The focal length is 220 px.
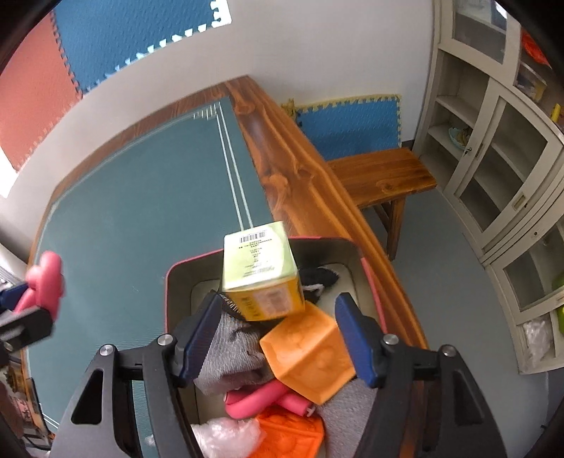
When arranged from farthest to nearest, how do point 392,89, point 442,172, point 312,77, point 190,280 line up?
point 442,172 → point 392,89 → point 312,77 → point 190,280

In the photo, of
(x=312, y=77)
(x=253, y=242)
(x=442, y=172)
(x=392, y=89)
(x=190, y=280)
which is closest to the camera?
(x=253, y=242)

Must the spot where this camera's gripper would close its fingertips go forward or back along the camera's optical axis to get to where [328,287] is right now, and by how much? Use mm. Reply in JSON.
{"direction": "forward", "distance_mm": 82}

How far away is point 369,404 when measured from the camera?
0.378 feet

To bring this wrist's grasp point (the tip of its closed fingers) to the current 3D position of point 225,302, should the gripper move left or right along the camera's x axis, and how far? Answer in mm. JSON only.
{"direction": "left", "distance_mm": 42}

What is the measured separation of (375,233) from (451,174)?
79.5 centimetres

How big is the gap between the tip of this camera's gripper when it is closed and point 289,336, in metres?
0.037

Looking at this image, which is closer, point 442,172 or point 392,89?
point 392,89

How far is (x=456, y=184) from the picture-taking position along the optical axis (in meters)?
0.885

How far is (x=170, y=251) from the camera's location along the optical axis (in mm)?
267

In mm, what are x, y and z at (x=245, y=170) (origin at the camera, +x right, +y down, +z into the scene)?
(-49, -106, 317)

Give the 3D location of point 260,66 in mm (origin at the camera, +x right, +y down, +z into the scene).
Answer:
(-59, -614, 584)

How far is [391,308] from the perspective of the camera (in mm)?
193

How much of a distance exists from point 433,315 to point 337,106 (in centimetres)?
104.6

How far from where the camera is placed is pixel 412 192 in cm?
62.8

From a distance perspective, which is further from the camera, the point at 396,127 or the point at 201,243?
the point at 396,127

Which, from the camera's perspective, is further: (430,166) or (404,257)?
(430,166)

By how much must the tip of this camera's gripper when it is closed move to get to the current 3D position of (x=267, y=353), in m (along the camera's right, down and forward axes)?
(-0.008, 0.047, 0.014)

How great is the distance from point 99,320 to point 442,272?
1.278 metres

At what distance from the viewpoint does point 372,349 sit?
0.069m

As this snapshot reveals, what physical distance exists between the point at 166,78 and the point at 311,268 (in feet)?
2.527

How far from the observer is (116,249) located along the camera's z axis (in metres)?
0.290

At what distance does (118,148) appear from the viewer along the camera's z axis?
50.0 cm

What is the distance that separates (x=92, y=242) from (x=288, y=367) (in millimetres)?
429

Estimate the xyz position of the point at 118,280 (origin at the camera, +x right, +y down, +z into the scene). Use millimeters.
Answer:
(-239, 61, 259)

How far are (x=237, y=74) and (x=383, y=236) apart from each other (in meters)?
0.980

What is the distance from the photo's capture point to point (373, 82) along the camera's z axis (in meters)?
0.717
